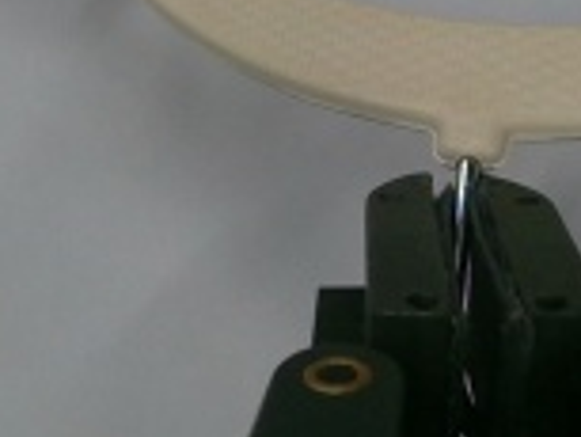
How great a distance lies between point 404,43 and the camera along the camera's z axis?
0.093 meters

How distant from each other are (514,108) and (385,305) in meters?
0.027

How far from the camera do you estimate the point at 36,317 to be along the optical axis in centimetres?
15.0

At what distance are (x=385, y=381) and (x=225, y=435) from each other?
0.238ft

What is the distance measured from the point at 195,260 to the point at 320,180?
26mm

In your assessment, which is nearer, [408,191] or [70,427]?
[408,191]

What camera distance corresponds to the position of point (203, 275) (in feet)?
0.479

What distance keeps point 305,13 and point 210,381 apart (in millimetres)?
69

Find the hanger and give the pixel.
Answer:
[552, 66]

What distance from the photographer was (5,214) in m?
0.158

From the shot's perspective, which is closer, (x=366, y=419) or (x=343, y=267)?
(x=366, y=419)

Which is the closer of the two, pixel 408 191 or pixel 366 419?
pixel 366 419

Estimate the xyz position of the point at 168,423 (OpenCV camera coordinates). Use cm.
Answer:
(-2.0, 3.4, 14.0)

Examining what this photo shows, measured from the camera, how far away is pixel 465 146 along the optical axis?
8.8cm

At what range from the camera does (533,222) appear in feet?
0.283

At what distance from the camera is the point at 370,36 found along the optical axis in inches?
3.70

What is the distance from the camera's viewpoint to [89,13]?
167 millimetres

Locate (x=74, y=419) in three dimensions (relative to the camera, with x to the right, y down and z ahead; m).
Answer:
(-0.036, 0.034, 0.143)
